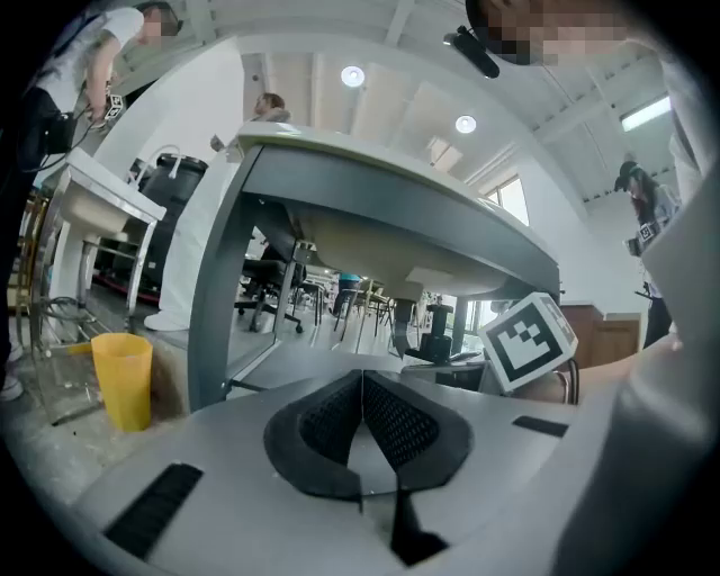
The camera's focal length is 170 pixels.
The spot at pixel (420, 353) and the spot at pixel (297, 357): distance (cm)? 30.9 cm.
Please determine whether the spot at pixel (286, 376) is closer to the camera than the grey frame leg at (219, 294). Nope.
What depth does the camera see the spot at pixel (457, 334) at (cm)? 52.7 cm.
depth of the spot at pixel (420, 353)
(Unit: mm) 223 mm.
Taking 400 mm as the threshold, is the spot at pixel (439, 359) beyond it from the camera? Nope.
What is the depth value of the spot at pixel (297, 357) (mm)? 394 mm.
